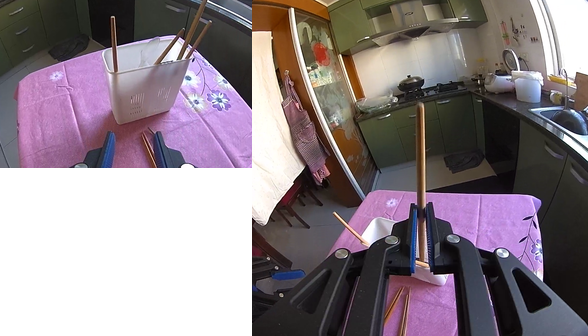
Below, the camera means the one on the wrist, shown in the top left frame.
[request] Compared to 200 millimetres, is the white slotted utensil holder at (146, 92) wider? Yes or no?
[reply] No
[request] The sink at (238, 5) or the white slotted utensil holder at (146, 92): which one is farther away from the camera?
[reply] The sink
